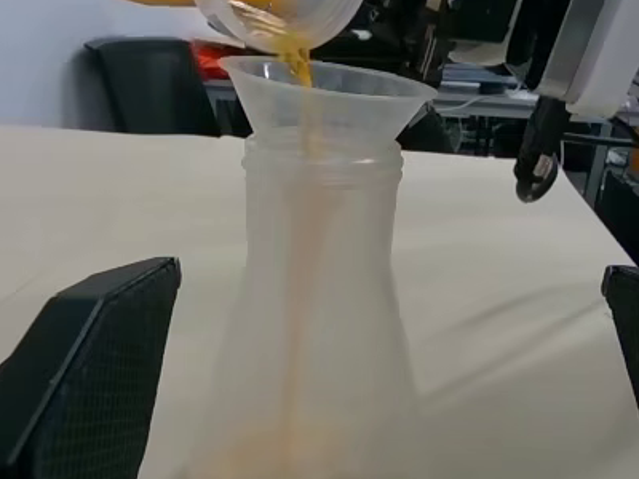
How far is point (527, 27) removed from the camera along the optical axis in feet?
0.684

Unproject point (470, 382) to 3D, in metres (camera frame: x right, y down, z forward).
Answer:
(0.073, 0.070, 0.302)

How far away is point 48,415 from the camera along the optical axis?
2.36 inches

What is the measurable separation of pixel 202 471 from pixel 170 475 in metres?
0.012

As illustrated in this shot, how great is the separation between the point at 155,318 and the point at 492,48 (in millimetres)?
159

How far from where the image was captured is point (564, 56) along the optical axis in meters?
0.214

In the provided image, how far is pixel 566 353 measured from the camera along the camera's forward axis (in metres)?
0.330

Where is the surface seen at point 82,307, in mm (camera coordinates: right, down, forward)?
(-27, 8, 74)

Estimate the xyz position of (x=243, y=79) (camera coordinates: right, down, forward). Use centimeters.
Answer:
(-1.8, -3.9, 15.2)

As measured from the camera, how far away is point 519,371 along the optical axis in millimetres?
313

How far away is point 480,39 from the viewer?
0.199m

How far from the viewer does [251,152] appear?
0.160 metres

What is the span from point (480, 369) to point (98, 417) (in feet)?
0.885

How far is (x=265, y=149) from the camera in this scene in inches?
6.19

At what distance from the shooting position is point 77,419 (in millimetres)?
65
